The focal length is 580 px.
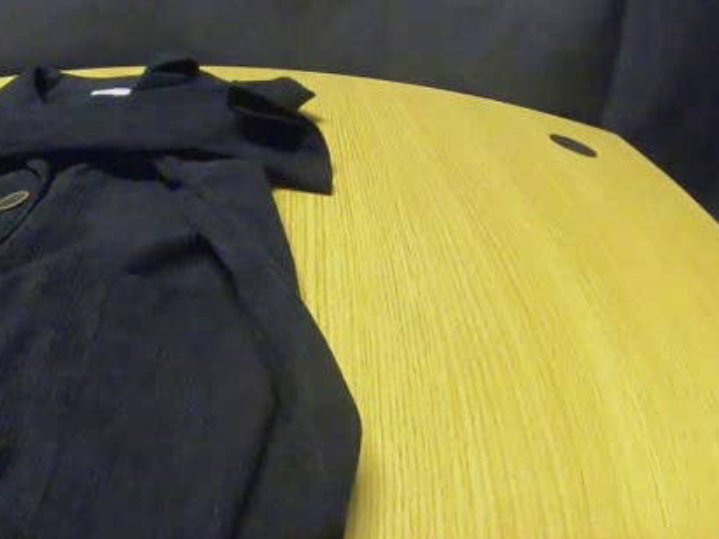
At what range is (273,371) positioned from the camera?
0.617 feet

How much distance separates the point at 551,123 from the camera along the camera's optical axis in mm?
675

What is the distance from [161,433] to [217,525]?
1.56 inches

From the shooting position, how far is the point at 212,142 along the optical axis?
0.323 meters

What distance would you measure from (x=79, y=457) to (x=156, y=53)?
0.698 metres

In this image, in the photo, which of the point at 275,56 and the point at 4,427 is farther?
the point at 275,56

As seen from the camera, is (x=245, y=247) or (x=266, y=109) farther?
(x=266, y=109)

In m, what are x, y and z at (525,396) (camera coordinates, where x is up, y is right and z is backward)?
(-0.049, 0.066, -0.214)

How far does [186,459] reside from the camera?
0.149m

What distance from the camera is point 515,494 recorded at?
17.0 centimetres

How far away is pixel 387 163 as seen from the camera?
406 millimetres

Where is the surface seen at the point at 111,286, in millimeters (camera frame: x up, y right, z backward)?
(-5, -94, -210)

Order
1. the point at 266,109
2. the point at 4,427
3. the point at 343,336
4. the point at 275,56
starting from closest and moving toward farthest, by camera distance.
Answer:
the point at 4,427 < the point at 343,336 < the point at 266,109 < the point at 275,56

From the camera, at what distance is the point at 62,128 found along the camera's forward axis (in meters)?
0.320

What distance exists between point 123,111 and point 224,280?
19.7cm

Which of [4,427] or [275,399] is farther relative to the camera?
[275,399]

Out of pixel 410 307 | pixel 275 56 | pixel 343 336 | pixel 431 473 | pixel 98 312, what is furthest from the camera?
pixel 275 56

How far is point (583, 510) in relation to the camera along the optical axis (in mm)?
171

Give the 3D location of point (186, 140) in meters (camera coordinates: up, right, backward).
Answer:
(0.087, -0.090, -0.317)

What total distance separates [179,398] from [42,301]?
0.237 ft

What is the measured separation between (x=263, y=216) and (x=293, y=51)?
517mm

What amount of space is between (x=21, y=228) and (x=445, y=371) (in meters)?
0.195

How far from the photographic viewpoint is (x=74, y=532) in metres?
0.117
